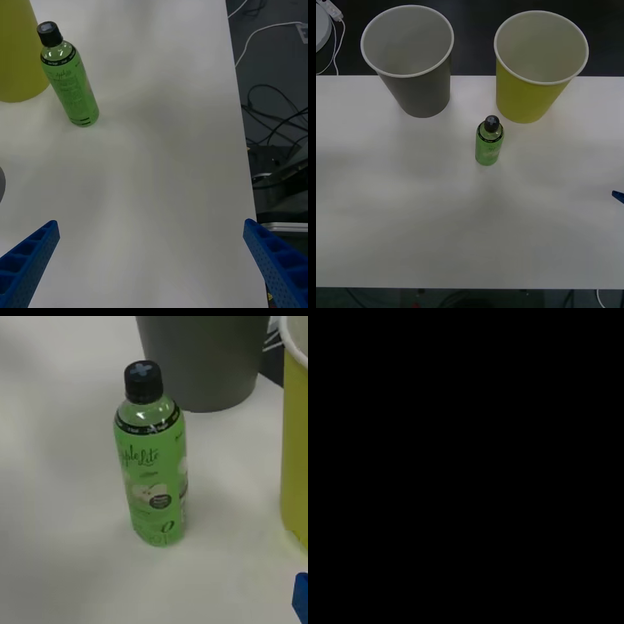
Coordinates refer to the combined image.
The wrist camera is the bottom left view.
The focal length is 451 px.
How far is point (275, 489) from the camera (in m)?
0.52
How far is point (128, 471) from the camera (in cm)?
40.7
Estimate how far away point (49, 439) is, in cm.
62.5
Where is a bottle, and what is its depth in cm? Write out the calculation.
Position in the image: (151, 454)
Endpoints: (118, 455), (186, 452)
Size in the image = √((186 - 118)² + (455 - 452)²) = 68 px
Real size ≈ 6.1 cm
Distance = focal length × real size / size in the image = 451 × 6.1 / 68 = 40.5 cm
